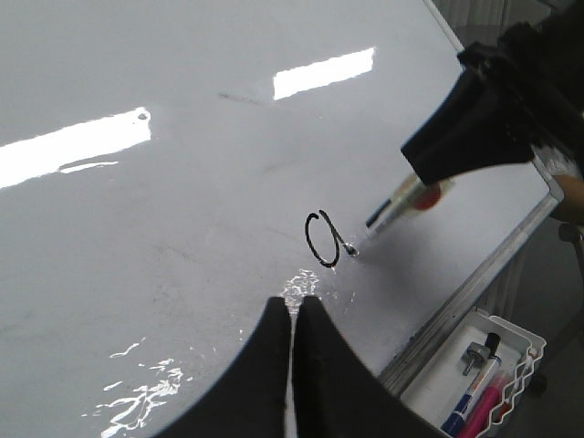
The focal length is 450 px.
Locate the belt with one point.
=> can't see any belt
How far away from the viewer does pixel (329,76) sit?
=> approximately 46.7 cm
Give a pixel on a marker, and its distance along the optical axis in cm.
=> (394,206), 36.6 cm
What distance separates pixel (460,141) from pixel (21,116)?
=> approximately 28.4 cm
